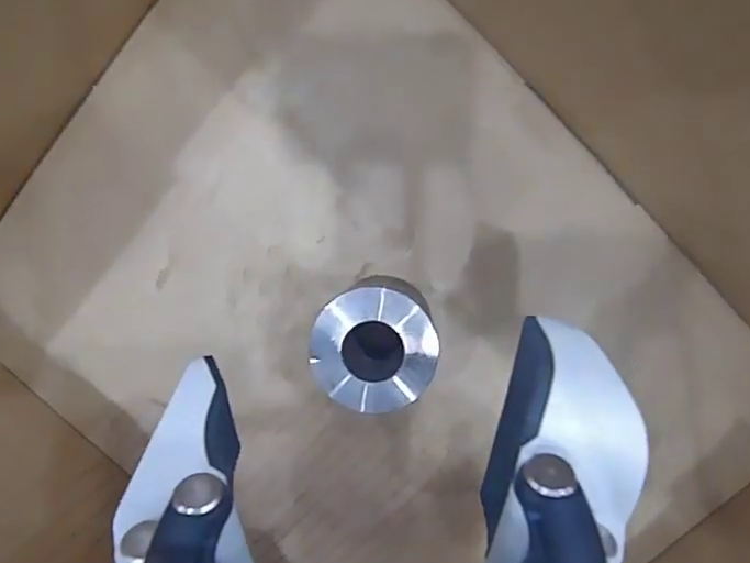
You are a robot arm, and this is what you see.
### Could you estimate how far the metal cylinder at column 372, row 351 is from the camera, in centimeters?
16.5 cm

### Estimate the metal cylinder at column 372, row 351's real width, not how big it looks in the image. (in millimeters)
38 mm

